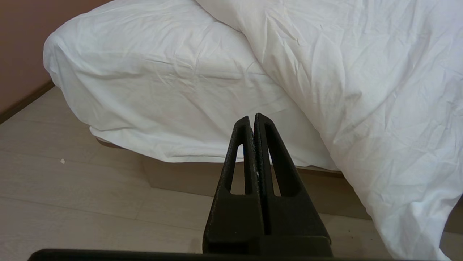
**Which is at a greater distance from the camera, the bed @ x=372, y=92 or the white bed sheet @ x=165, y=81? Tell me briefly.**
That's the white bed sheet.

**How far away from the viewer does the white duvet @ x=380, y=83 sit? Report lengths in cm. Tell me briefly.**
It's roughly 34.8 cm from the lens.

